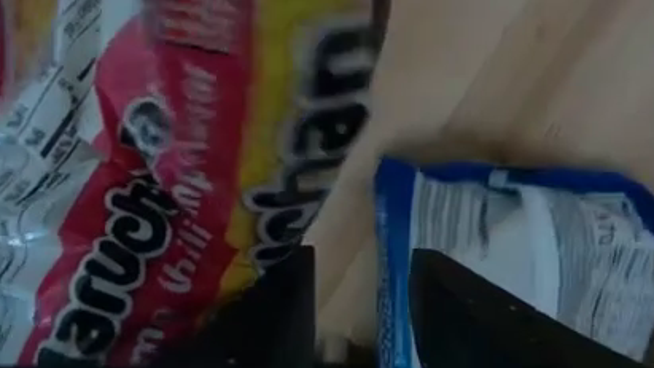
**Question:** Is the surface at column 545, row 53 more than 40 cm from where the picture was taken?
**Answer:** no

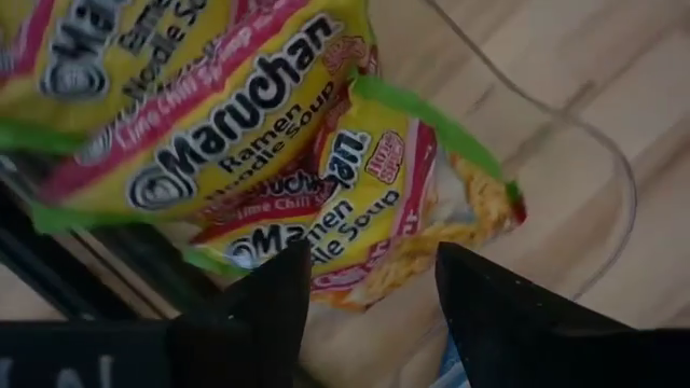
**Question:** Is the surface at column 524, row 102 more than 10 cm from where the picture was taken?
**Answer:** yes

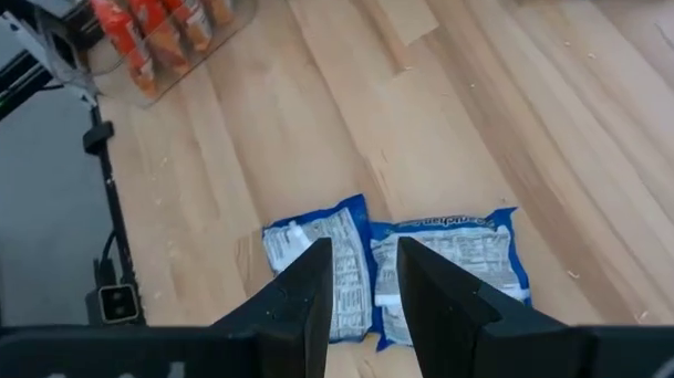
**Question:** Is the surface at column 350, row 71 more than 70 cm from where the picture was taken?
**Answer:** no

